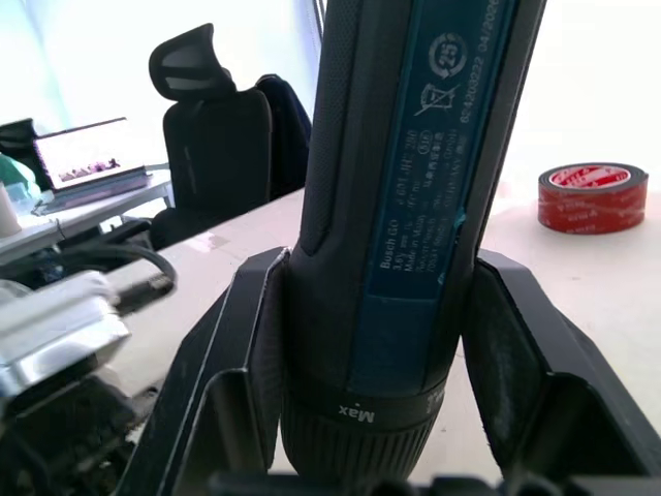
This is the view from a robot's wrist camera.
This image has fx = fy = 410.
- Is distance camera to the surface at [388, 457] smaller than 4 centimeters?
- no
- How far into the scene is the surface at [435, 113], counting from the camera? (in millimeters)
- 61 millimeters
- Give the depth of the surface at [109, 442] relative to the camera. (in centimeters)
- 16.6 centimeters
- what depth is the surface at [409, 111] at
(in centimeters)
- 6.0 centimeters
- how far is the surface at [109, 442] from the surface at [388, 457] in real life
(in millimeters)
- 137 millimeters
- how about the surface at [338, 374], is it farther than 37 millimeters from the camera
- yes
